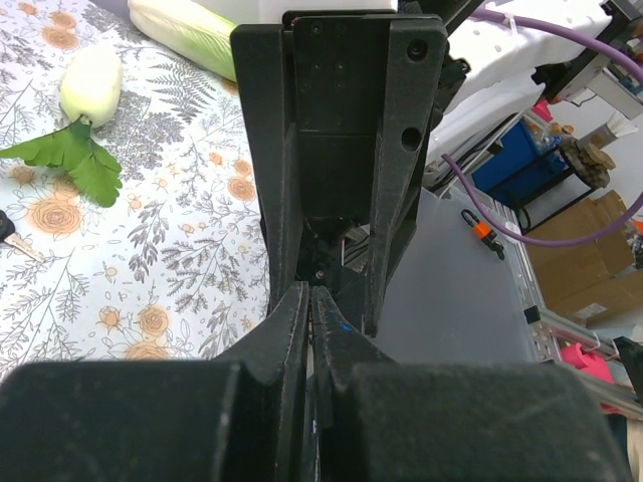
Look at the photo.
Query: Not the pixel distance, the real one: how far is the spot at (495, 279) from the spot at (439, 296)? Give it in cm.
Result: 19.1 centimetres
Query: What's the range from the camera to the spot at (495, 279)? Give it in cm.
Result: 76.1 centimetres
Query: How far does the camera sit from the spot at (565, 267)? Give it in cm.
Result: 197.1 centimetres
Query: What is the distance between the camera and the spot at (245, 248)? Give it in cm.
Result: 48.6 centimetres
